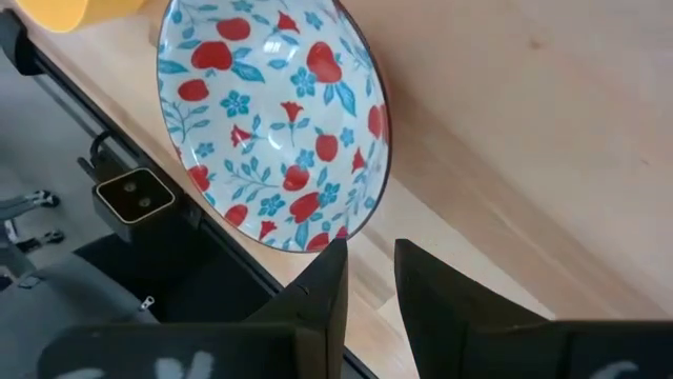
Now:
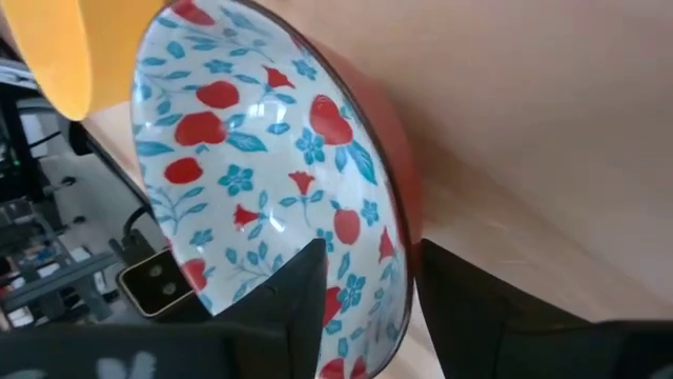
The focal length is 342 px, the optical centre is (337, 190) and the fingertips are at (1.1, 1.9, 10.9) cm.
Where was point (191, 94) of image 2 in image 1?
[213, 25]
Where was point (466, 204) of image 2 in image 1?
[418, 133]
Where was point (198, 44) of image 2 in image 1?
out of view
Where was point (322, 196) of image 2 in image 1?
[308, 123]
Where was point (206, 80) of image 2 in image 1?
[228, 15]
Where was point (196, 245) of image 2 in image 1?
[200, 155]
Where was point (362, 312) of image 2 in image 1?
[339, 205]
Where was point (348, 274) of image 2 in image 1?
[326, 183]
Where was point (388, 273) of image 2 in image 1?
[360, 178]
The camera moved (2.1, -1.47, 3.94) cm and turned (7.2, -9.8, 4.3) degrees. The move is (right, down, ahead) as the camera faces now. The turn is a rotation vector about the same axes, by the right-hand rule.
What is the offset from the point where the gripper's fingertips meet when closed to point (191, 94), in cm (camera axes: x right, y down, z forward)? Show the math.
Same point in image 1: (213, 25)
Lens distortion: small
Corrected for the turn = (213, 25) rotated by (-7.2, 9.8, -4.3) degrees = (271, 88)
Shift in x = 271 - 191 = 80 px
Pixels from centre = 271 - 337 = -66 px
Depth = (focal length * move right - pixels from centre * move ahead) / shift = (342 * 2.1 - (-66) * 3.94) / 80 = (718.2 - (-260.04)) / 80 = 978.24 / 80 = 12.2 cm
Right of the camera = (x - centre x) * depth / focal length = (191 - 337) * 12.2 / 342 = -5.2 cm
Down from the camera = (y - centre y) * depth / focal length = (94 - 190) * 12.2 / 342 = -3.4 cm
Offset = (right, down, depth) - fingertips = (-5.2, -3.4, 12.2) - (1.1, 1.9, 10.9) = (-6.3, -5.3, 1.3) cm
If I closed now, would that point be between the fingertips? no
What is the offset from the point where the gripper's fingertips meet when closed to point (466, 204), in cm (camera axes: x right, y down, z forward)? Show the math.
Same point in image 1: (418, 133)
Lens distortion: small
Corrected for the turn = (418, 133) rotated by (-7.2, 9.8, -4.3) degrees = (478, 166)
Shift in y = 166 - 204 = -38 px
Pixels from centre = 166 - 190 = -24 px
Depth = (focal length * move down - pixels from centre * move ahead) / shift = (342 * (-1.47) - (-24) * 3.94) / (-38) = (-502.74 - (-94.56)) / (-38) = -408.18 / (-38) = 10.7 cm
Right of the camera = (x - centre x) * depth / focal length = (466 - 337) * 10.7 / 342 = 4.0 cm
Down from the camera = (y - centre y) * depth / focal length = (204 - 190) * 10.7 / 342 = 0.4 cm
Offset = (right, down, depth) - fingertips = (4.0, 0.4, 10.7) - (1.1, 1.9, 10.9) = (2.9, -1.5, -0.2) cm
If I closed now, would that point be between the fingertips? maybe
